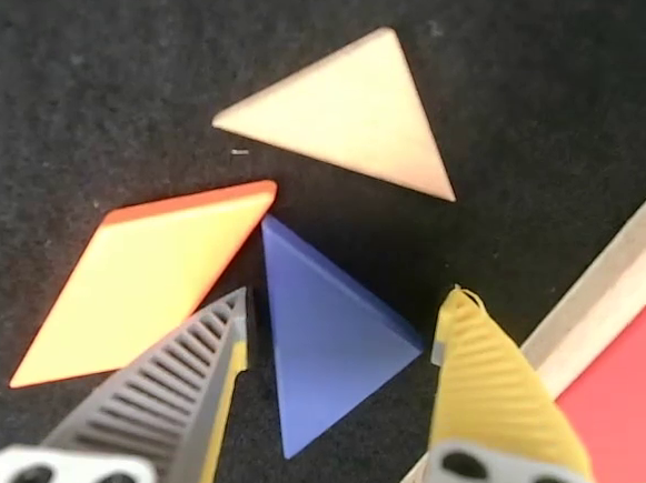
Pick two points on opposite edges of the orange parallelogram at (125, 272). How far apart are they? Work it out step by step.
Real size: about 2.4 cm
Edge pixels: (88, 245), (186, 317)
Size in the image = sqrt((186 - 88)^2 + (317 - 245)^2) = 122 px
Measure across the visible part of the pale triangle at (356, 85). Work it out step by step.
Real size: about 2.4 cm
Edge pixels: (333, 163), (374, 31)
Size in the image = sqrt((374 - 333)^2 + (163 - 31)^2) = 138 px
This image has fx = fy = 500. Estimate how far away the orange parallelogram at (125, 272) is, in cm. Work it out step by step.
Distance from the camera = focal length * real size / size in the image = 500 * 2.4 / 122 = 9.8 cm
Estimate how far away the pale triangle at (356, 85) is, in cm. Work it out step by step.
Distance from the camera = focal length * real size / size in the image = 500 * 2.4 / 138 = 8.7 cm
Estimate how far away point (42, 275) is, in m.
0.11
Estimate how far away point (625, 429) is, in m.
0.12
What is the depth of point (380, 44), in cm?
8.4
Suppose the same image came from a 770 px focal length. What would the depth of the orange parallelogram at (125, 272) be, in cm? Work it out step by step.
Distance from the camera = focal length * real size / size in the image = 770 * 2.4 / 122 = 15.1 cm
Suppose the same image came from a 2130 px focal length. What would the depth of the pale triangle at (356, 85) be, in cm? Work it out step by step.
Distance from the camera = focal length * real size / size in the image = 2130 * 2.4 / 138 = 37.0 cm
